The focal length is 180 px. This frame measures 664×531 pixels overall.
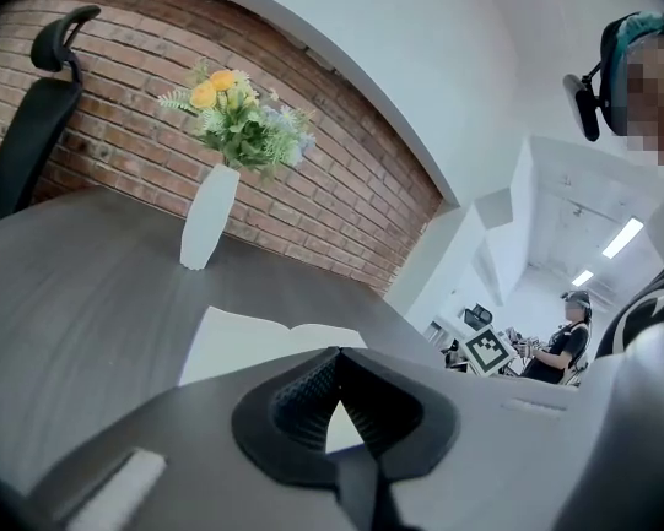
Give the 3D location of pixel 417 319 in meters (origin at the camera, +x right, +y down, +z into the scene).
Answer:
(0.549, 0.349, 1.098)

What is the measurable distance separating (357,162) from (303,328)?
0.64m

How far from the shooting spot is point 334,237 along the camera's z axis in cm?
78.1

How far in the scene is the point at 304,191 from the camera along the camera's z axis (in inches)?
25.07

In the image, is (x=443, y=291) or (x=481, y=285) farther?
(x=481, y=285)

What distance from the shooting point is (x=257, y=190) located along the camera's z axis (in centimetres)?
56.3

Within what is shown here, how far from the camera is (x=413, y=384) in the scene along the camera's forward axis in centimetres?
6.4

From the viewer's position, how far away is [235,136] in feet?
0.80

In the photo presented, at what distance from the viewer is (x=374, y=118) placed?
60.5cm

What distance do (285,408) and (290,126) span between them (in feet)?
1.17

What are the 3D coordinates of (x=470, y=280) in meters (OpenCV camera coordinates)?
(1.674, 0.184, 1.918)

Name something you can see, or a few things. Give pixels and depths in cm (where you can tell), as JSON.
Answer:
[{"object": "black office chair", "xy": [28, 124]}, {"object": "brick wall", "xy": [312, 198], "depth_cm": 66.0}]

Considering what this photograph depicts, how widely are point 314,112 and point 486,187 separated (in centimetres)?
96.0

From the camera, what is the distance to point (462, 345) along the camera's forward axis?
8.69 inches

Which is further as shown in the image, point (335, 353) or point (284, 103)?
point (284, 103)

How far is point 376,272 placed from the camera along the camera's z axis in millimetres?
1009

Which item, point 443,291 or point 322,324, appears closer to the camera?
point 322,324

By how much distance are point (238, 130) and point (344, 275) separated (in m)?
0.76
